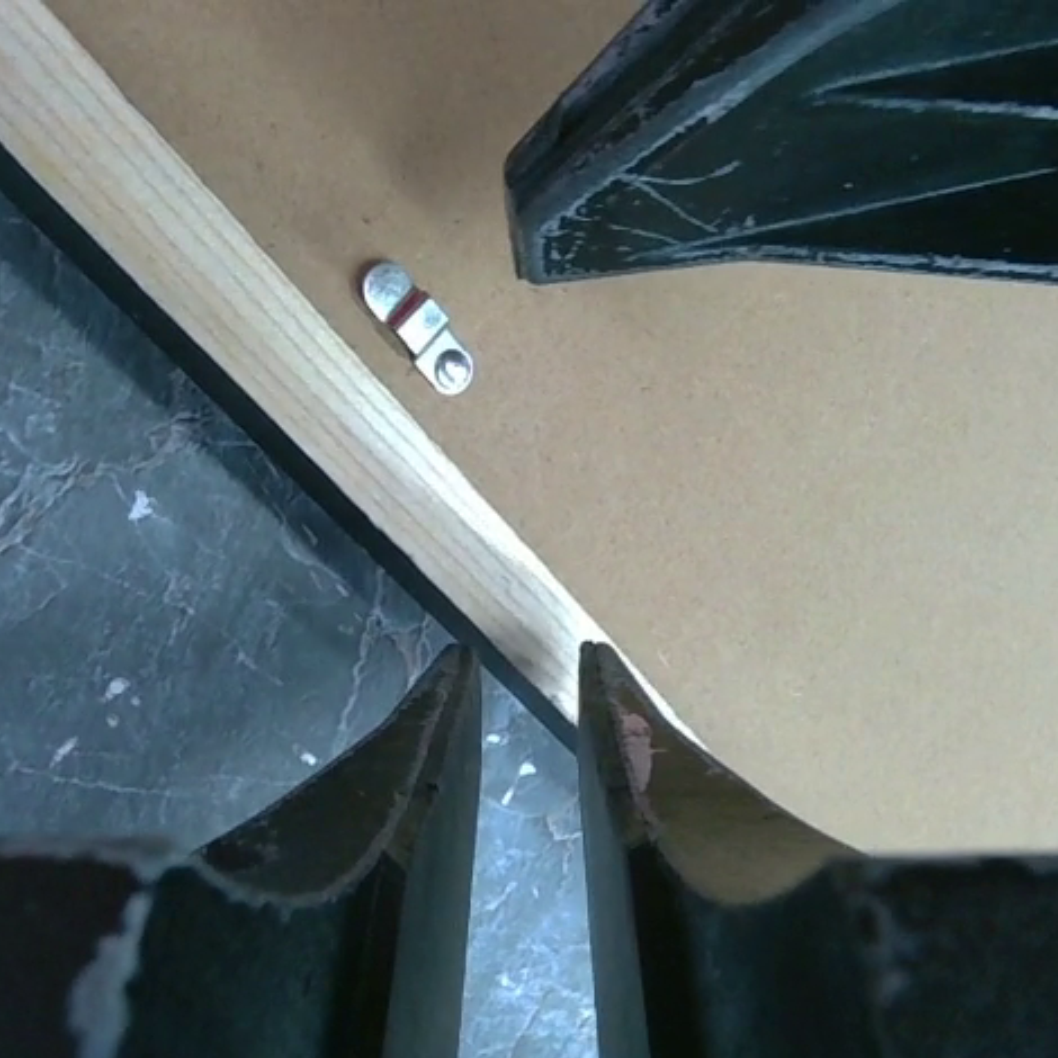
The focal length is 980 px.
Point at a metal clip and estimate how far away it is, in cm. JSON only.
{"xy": [406, 309], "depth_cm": 14.0}
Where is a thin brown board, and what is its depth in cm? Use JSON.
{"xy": [924, 505], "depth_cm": 21.6}
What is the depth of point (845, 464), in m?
0.200
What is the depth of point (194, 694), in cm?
14.5
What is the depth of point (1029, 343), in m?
0.231
